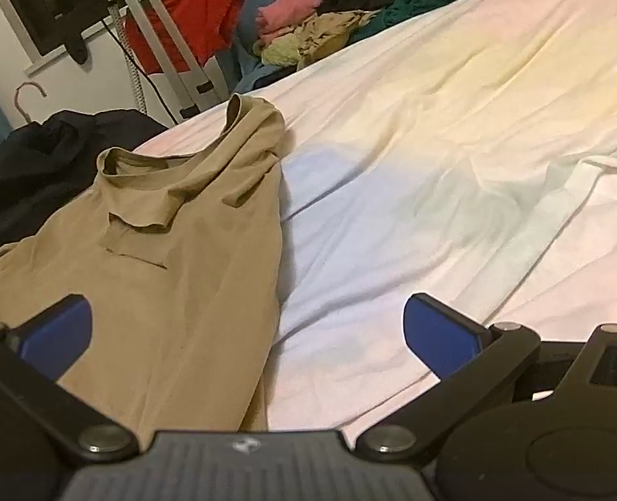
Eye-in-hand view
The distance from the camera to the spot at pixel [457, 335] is 4.5 in.
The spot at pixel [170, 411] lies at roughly 11.2 in from the camera.
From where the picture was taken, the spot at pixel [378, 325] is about 12.3 in away.
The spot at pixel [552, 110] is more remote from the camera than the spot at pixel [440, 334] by 11.1 in.
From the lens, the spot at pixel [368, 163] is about 17.9 in away.
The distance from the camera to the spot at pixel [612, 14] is 17.9 in.
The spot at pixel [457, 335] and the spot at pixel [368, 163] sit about 14.1 in from each other.
